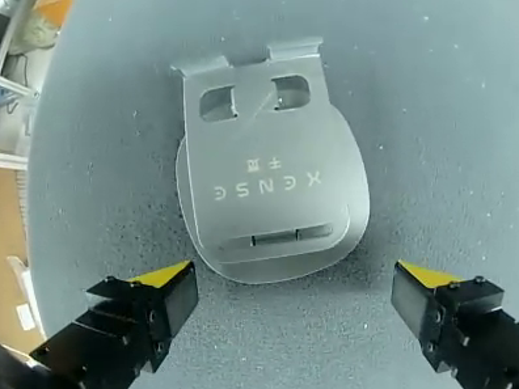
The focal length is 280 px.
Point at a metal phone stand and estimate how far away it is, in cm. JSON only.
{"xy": [270, 182], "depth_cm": 10.2}
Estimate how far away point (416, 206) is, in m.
0.124
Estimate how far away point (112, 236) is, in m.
0.120
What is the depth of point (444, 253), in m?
0.122
